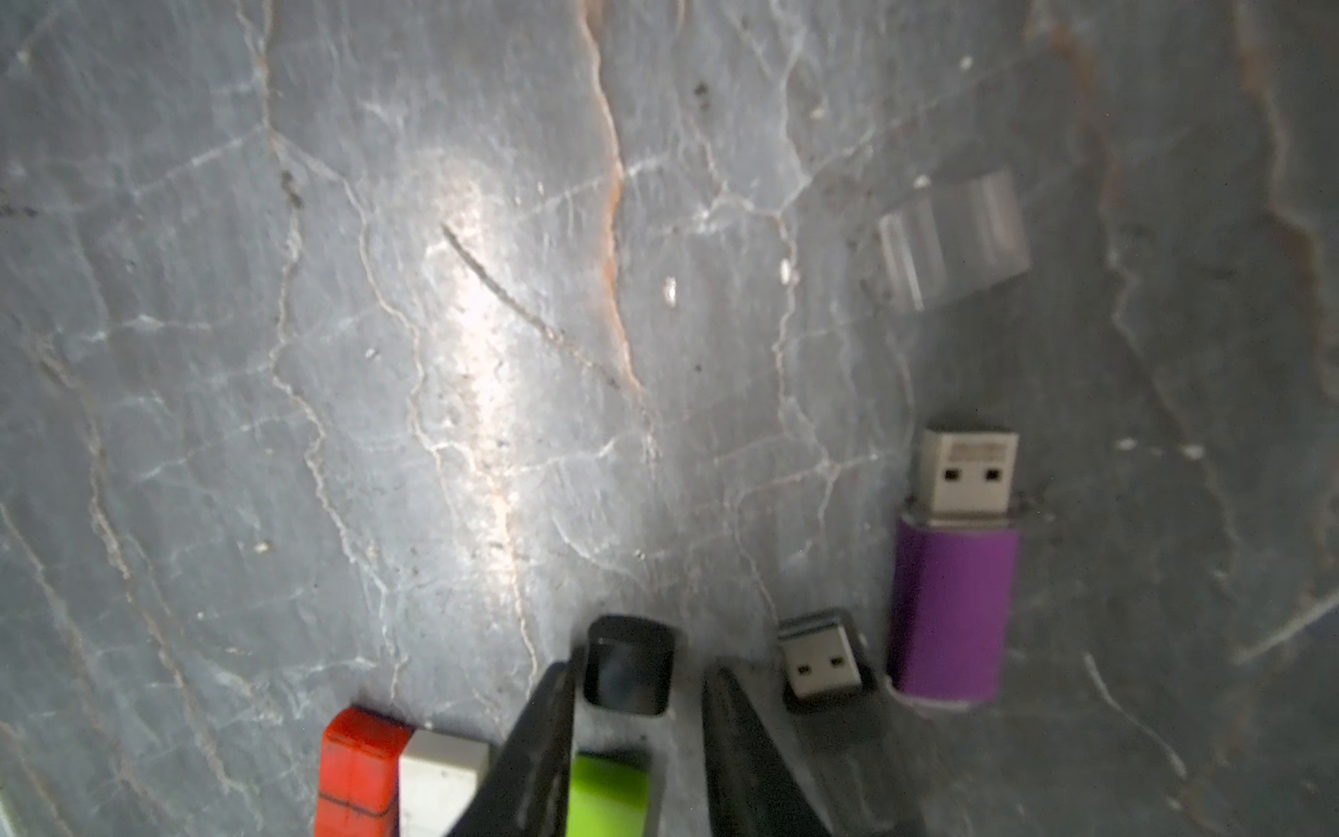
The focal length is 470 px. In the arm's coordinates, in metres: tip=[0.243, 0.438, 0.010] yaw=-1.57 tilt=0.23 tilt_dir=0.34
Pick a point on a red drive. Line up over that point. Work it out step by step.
Red drive: pixel (358, 775)
Going straight down, the gripper lands at: (648, 687)
Offset right in the picture ≈ -0.063 m
Offset up in the picture ≈ -0.024 m
Picture right, in the arm's axes = (cos(yaw), sin(yaw)) = (cos(-1.57), sin(-1.57)) = (0.001, -1.000)
Picture up, in the arm's axes = (-sin(yaw), cos(yaw)) = (1.000, 0.001)
Move = offset right × picture right + offset up × picture up = -0.063 × (0.001, -1.000) + (-0.024) × (1.000, 0.001) = (-0.024, 0.063) m
Target = tip + move = (0.243, 0.438) + (-0.024, 0.063) = (0.219, 0.501) m
Length of the move = √((-0.024)² + 0.063²) = 0.067 m
Lined up already (within 0.02 m)? 0.067 ≥ 0.02, so no
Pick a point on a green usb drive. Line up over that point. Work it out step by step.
Green usb drive: pixel (609, 794)
Going straight down, the gripper lands at: (648, 687)
Offset right in the picture ≈ -0.008 m
Offset up in the picture ≈ -0.020 m
Picture right, in the arm's axes = (cos(yaw), sin(yaw)) = (cos(-1.57), sin(-1.57)) = (0.001, -1.000)
Picture up, in the arm's axes = (-sin(yaw), cos(yaw)) = (1.000, 0.001)
Move = offset right × picture right + offset up × picture up = -0.008 × (0.001, -1.000) + (-0.020) × (1.000, 0.001) = (-0.020, 0.008) m
Target = tip + move = (0.243, 0.438) + (-0.020, 0.008) = (0.223, 0.446) m
Length of the move = √((-0.020)² + 0.008²) = 0.022 m
Lined up already (within 0.02 m)? 0.022 ≥ 0.02, so no
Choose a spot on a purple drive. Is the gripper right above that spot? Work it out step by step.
Purple drive: pixel (953, 600)
Going straight down, the gripper lands at: (648, 687)
Offset right in the picture ≈ 0.051 m
Offset up in the picture ≈ 0.027 m
Picture right, in the arm's axes = (cos(yaw), sin(yaw)) = (cos(-1.57), sin(-1.57)) = (0.001, -1.000)
Picture up, in the arm's axes = (-sin(yaw), cos(yaw)) = (1.000, 0.001)
Move = offset right × picture right + offset up × picture up = 0.051 × (0.001, -1.000) + 0.027 × (1.000, 0.001) = (0.027, -0.051) m
Target = tip + move = (0.243, 0.438) + (0.027, -0.051) = (0.270, 0.387) m
Length of the move = √(0.027² + (-0.051)²) = 0.058 m
Lined up (within 0.02 m)? 0.058 ≥ 0.02, so no
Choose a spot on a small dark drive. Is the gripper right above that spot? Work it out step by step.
Small dark drive: pixel (821, 662)
Going straight down, the gripper lands at: (648, 687)
Offset right in the picture ≈ 0.031 m
Offset up in the picture ≈ 0.012 m
Picture right, in the arm's axes = (cos(yaw), sin(yaw)) = (cos(-1.57), sin(-1.57)) = (0.001, -1.000)
Picture up, in the arm's axes = (-sin(yaw), cos(yaw)) = (1.000, 0.001)
Move = offset right × picture right + offset up × picture up = 0.031 × (0.001, -1.000) + 0.012 × (1.000, 0.001) = (0.012, -0.031) m
Target = tip + move = (0.243, 0.438) + (0.012, -0.031) = (0.255, 0.407) m
Length of the move = √(0.012² + (-0.031)²) = 0.033 m
Lined up (within 0.02 m)? 0.033 ≥ 0.02, so no
